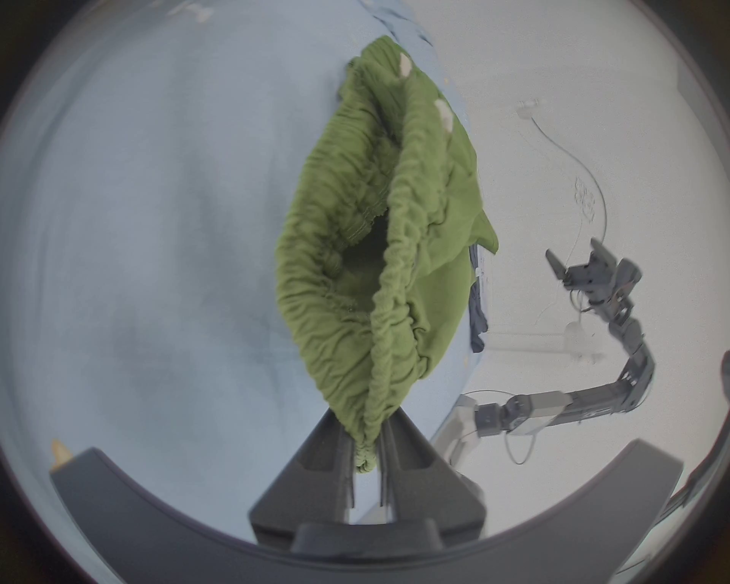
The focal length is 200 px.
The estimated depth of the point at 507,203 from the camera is 78 centimetres.
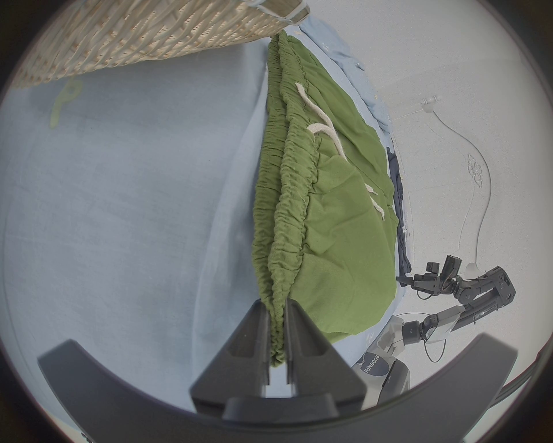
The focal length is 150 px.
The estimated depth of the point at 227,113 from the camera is 9 centimetres.
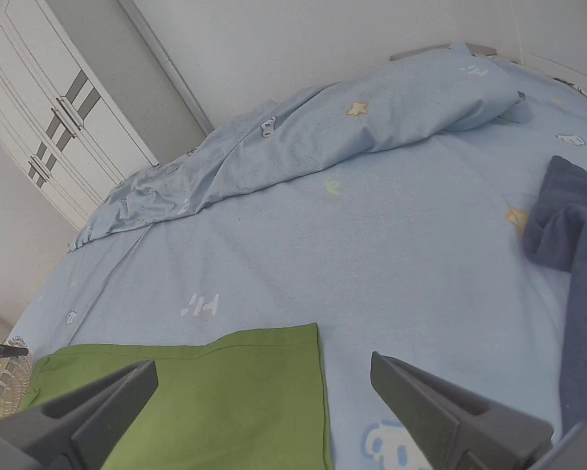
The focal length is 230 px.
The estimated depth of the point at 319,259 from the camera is 23 centimetres.
